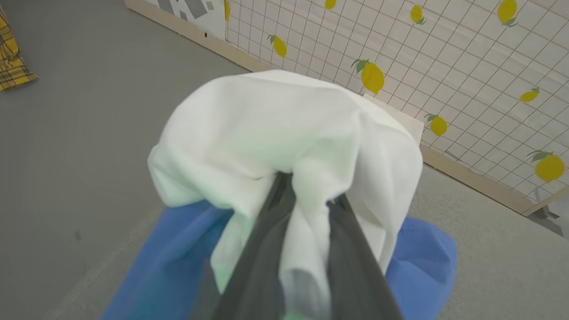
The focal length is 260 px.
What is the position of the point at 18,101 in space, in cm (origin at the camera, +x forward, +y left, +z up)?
(73.5, 76.7, 16.9)

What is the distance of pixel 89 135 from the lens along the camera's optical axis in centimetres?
71.2

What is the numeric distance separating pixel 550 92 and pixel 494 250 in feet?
1.856

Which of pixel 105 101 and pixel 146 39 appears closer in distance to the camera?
pixel 105 101

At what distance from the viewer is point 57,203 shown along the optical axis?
1.935 ft

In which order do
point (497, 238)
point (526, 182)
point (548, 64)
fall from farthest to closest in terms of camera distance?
point (526, 182), point (548, 64), point (497, 238)

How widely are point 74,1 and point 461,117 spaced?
62.50 inches

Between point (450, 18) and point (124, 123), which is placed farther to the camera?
point (124, 123)

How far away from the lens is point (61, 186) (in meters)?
0.615

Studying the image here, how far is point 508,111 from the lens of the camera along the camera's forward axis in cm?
65.0

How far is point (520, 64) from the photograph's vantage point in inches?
22.77

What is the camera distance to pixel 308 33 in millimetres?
797

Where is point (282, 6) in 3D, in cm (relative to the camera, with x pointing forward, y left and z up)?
(78.3, 0.7, 47.4)

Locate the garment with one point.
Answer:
(286, 126)

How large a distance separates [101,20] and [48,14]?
20.5 cm

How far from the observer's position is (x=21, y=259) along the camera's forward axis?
1.674 ft

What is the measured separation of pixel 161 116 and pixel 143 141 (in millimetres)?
106

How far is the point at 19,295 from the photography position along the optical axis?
1.559 feet
